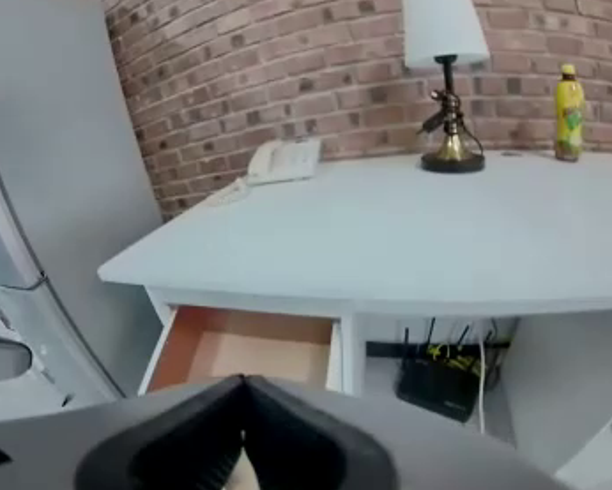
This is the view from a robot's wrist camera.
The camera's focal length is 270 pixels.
Q1. Which one's further back, the phone at (282, 158) or the lamp at (443, 38)? Use a full sentence.
A1. Given the phone at (282, 158) and the lamp at (443, 38), the farther one from the lens is the phone.

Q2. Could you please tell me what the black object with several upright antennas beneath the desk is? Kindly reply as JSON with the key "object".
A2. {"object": "router"}

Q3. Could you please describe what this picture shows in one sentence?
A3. A robot gripper's camera looks towards a white desk with an open drawer, on which a telephone, a lamp and a yellow bottle stand in front of a brick wall, with a black router below.

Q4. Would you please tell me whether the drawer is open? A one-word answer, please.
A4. Yes

Q5. how far is the drawer at (248, 345) from the phone at (282, 158) in real life
Use a full sentence.
A5. The phone at (282, 158) and the drawer at (248, 345) are 0.453 meters apart.

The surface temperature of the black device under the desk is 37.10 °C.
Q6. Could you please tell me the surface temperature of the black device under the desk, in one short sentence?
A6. Its surface temperature is 37.10 °C.

